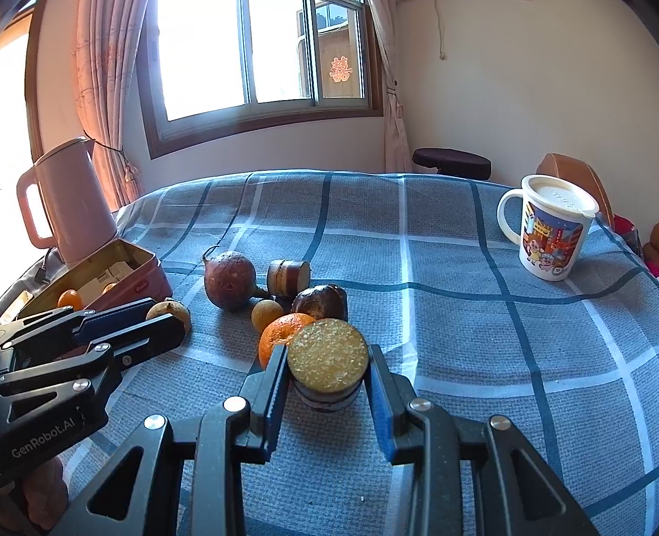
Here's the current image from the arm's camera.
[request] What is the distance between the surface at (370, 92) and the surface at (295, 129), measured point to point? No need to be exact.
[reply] 0.9 m.
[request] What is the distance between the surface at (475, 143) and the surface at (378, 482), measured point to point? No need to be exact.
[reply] 2.5 m.
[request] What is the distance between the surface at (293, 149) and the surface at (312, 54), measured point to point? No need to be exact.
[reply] 0.7 m.
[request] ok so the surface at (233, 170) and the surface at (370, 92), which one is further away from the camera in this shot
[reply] The surface at (370, 92).
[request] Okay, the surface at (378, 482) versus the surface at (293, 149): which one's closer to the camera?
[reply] The surface at (378, 482).
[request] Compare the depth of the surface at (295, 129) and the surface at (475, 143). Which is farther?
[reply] The surface at (475, 143).
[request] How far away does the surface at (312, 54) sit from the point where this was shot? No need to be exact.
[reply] 1.4 m.
